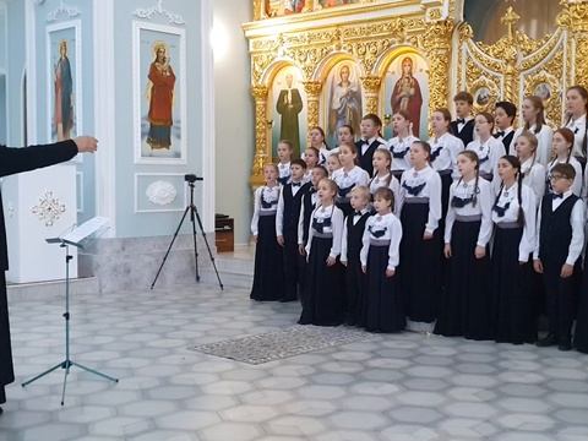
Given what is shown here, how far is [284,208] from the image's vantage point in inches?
373

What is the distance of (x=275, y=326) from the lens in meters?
8.13

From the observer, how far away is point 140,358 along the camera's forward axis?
6.71 m

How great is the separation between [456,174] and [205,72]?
4953 millimetres

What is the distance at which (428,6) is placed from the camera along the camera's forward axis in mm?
11075

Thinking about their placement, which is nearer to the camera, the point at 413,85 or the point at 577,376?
the point at 577,376

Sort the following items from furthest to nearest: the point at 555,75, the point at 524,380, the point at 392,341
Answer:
1. the point at 555,75
2. the point at 392,341
3. the point at 524,380

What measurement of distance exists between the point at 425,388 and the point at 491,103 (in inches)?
230

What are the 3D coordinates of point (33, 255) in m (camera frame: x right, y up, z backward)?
(-3.13, -0.42, -9.99)

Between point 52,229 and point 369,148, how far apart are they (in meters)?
4.02

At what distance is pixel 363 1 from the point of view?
12090 mm

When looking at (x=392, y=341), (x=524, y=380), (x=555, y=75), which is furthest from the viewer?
(x=555, y=75)

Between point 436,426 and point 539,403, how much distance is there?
91cm

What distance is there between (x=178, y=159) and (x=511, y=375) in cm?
652

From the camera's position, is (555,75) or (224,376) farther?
(555,75)

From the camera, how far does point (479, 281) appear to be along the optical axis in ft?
24.5

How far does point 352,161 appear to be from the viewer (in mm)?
8286

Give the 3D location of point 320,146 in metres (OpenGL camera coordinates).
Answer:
(0.31, 0.87, -9.57)

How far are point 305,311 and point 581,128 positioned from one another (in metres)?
3.20

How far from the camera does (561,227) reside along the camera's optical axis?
6.91 metres

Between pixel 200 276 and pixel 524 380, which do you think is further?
pixel 200 276

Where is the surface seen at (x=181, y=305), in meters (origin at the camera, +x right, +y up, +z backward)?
(-1.28, -0.98, -9.44)

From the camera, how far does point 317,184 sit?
8.26 meters
